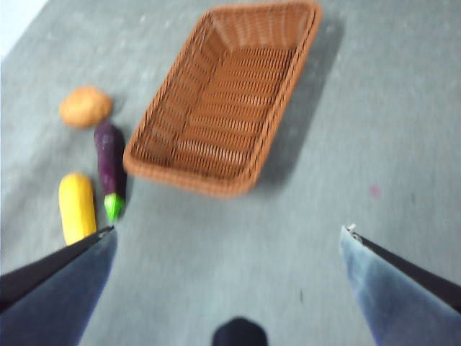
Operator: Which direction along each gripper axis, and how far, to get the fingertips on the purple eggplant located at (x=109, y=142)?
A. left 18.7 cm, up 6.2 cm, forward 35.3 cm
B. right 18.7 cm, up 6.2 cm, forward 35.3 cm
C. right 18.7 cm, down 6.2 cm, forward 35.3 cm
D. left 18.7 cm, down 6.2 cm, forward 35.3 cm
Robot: D
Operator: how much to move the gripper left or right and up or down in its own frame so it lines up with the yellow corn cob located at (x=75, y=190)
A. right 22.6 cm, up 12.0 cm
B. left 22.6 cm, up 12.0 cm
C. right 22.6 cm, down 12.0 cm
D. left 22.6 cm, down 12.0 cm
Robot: D
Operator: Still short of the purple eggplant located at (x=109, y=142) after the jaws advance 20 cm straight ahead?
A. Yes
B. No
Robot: A
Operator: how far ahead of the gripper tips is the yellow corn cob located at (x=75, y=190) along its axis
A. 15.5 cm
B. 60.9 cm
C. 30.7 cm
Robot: C
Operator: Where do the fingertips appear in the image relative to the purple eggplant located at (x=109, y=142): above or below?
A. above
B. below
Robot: B
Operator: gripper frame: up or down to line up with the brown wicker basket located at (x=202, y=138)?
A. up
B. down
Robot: B
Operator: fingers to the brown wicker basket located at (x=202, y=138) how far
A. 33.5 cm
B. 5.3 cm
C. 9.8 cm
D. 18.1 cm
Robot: A
